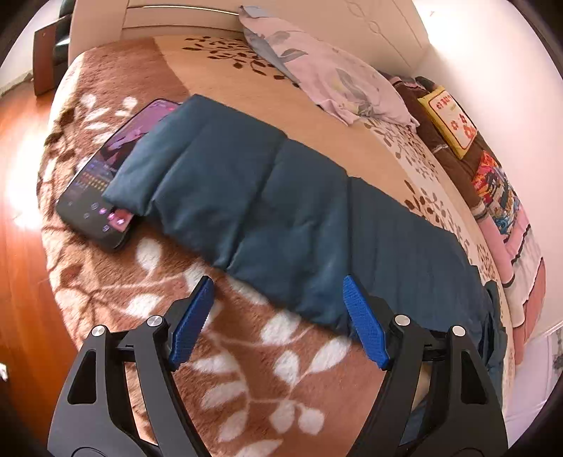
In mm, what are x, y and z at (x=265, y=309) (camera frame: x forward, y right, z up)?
(117, -7, -50)

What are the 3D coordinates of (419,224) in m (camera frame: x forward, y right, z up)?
(0.198, 0.156, -0.001)

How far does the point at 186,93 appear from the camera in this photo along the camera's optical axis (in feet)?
0.55

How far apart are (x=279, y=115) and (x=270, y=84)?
8.3 centimetres

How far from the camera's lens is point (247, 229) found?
4.67 inches

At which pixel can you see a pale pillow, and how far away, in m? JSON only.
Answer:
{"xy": [327, 77], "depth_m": 0.291}

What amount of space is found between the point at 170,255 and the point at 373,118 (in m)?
0.49

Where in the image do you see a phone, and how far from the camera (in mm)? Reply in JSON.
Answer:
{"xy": [106, 183], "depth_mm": 99}

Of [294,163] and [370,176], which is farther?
[370,176]

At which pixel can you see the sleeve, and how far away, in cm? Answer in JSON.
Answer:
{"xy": [267, 211], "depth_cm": 12.8}

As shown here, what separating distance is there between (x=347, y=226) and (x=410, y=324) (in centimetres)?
9.1

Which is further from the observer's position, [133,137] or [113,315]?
[133,137]

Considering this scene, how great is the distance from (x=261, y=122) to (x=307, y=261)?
115 millimetres

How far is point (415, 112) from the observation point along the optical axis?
2.201ft

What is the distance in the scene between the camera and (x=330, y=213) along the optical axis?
0.483 ft

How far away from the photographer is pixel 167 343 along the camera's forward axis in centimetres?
6.1

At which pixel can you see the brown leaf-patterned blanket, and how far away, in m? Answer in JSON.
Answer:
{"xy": [246, 369], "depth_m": 0.094}

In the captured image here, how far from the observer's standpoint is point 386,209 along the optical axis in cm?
18.0

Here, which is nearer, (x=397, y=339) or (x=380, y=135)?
(x=397, y=339)

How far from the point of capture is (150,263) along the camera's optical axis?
0.334 feet

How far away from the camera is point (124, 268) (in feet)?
0.31
